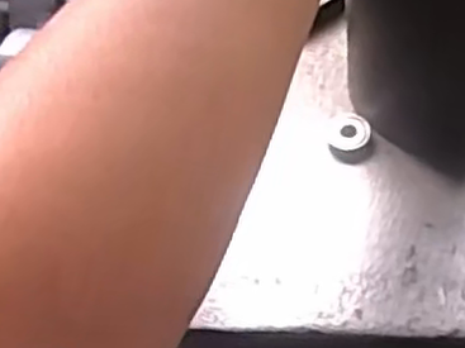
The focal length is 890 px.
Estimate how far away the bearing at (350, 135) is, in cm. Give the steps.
Edges: (352, 113), (352, 164)
Real size ~ 3.6 cm
Size in the image = 164 - 113 = 51 px
Distance from the camera = focal length * real size / size in the image = 890 * 3.6 / 51 = 62.8 cm
